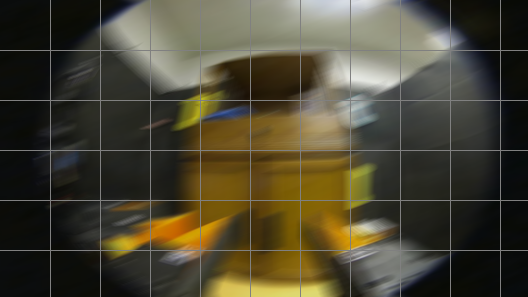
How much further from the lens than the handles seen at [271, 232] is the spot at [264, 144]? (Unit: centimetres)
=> 9.8 cm.
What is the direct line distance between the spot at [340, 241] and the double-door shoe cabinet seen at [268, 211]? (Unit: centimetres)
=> 36.1 cm.
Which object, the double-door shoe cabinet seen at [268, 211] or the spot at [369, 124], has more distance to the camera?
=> The spot at [369, 124].
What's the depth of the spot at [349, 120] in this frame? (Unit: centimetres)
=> 99.4 cm.
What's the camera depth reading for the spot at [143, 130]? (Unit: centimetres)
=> 83.5 cm.
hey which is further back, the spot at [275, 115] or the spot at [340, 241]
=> The spot at [275, 115].
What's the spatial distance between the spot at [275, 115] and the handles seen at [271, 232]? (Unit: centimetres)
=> 41.0 cm.
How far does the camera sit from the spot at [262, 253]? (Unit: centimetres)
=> 38.5 cm.
